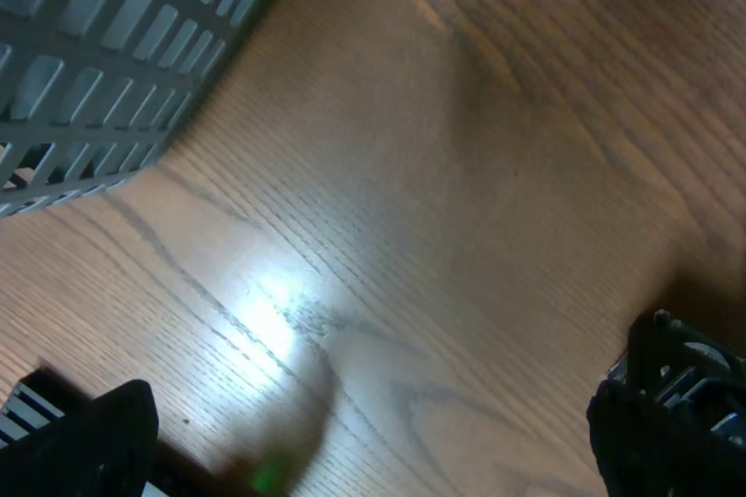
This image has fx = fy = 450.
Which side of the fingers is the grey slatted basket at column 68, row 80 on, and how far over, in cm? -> left by 11.1 centimetres
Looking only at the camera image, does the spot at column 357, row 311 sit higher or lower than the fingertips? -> higher
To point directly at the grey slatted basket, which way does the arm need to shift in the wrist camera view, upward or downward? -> up
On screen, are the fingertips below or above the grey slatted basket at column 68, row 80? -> below
